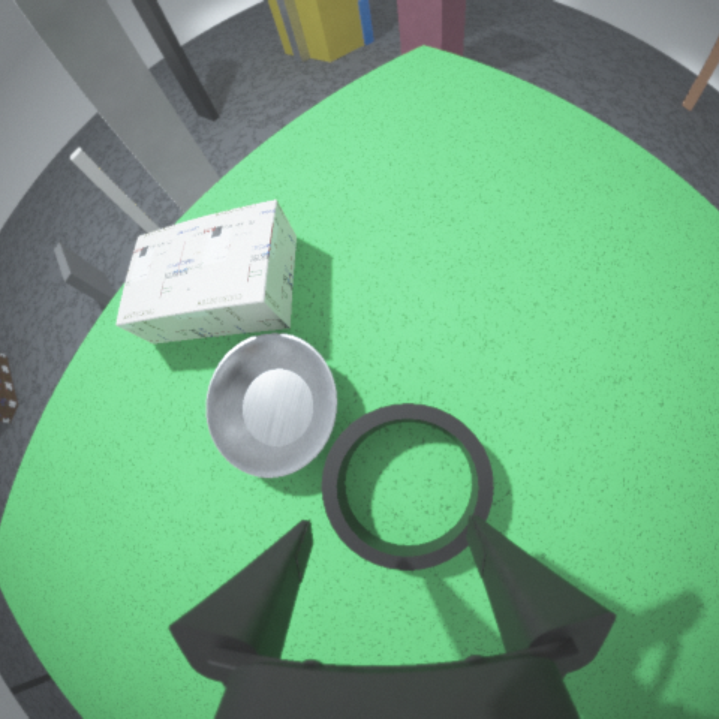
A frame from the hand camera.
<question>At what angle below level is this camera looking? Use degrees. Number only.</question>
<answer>72</answer>
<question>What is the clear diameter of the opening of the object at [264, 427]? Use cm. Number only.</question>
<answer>8.5</answer>
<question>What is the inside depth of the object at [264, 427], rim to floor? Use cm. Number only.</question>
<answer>1.7</answer>
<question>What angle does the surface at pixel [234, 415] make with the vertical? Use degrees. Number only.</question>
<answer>56</answer>
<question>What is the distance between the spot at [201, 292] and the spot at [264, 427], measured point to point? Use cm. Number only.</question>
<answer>9.4</answer>
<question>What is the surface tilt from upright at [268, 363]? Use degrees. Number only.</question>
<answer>57</answer>
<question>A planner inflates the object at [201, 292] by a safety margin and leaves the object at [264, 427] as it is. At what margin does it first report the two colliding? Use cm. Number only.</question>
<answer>1.0</answer>
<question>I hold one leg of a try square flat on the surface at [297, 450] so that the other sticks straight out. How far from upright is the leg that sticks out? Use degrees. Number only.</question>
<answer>36</answer>
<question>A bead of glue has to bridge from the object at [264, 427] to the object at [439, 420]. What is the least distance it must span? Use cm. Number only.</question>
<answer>0.5</answer>
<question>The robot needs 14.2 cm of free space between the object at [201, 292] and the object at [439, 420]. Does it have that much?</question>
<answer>No</answer>
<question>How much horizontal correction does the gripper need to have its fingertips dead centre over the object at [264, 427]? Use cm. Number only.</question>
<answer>9.7</answer>
